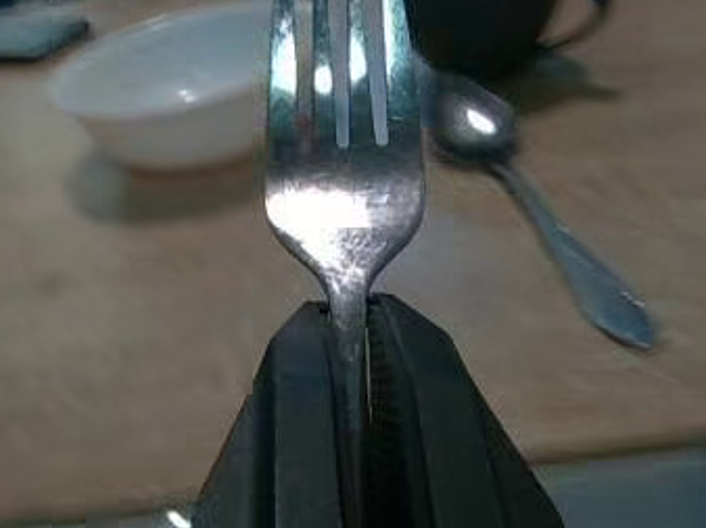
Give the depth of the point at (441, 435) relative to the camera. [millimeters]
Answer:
Approximately 80 mm.
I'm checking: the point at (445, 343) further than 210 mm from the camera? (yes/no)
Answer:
No.
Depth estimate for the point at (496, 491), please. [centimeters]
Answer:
Roughly 7.6 cm from the viewpoint.
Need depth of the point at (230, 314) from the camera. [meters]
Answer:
Looks like 0.338 m.
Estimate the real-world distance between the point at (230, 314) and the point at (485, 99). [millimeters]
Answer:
About 156 mm, straight-line.
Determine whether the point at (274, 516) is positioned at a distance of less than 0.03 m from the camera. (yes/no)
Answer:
No.
